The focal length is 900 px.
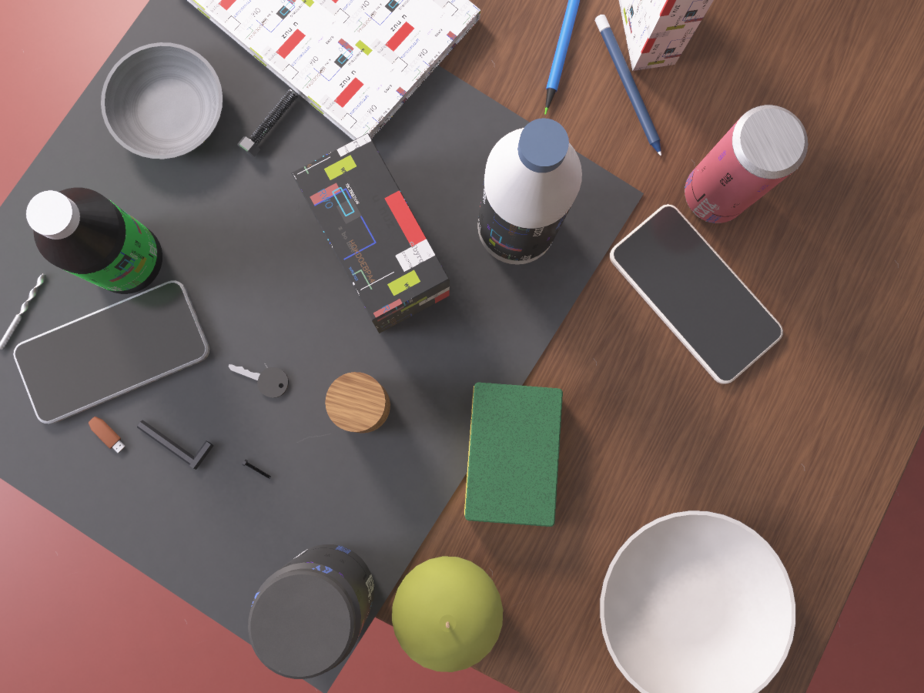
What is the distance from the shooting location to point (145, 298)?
72.7 centimetres

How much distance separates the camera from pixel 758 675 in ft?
2.259

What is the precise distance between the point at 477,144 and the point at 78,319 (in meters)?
0.355

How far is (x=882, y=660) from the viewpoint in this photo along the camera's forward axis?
136.4cm

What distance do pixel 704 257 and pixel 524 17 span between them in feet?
0.842

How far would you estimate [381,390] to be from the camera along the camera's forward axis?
66.9 centimetres

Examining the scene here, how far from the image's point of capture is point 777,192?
758mm

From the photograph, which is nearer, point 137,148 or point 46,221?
point 46,221

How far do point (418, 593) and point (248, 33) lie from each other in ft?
1.544

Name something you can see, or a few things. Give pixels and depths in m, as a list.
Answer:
- box [373,232]: 0.669 m

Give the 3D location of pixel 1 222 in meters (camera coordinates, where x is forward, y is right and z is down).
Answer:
(0.740, -0.378, -0.102)

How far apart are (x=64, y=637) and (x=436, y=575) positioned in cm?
93.9

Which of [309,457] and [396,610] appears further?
[309,457]

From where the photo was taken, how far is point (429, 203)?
749 millimetres

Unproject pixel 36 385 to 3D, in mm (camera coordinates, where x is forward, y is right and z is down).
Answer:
(718, -339, 31)

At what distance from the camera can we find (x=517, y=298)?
741 millimetres

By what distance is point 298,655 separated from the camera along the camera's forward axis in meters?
0.572

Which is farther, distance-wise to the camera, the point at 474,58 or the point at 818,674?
the point at 818,674
